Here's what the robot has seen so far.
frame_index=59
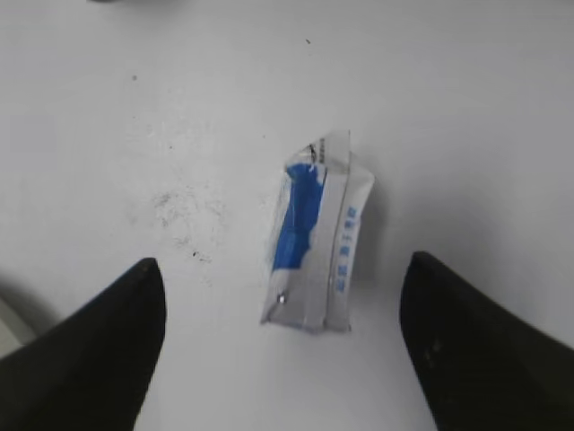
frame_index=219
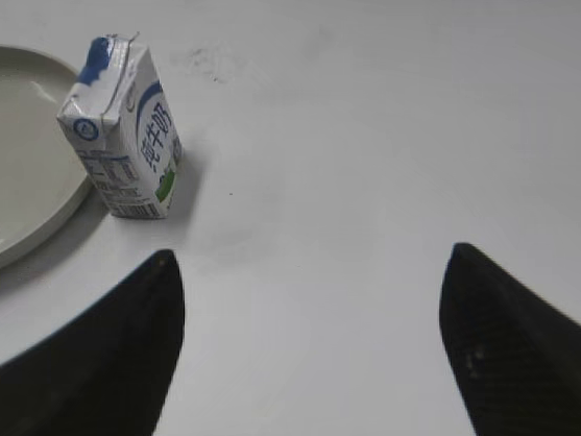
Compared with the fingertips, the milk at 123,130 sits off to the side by 4 inches to the left.
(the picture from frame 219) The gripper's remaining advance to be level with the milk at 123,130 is 6 inches.
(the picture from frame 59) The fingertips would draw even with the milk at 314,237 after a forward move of 2 inches.
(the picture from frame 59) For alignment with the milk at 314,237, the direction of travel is right.
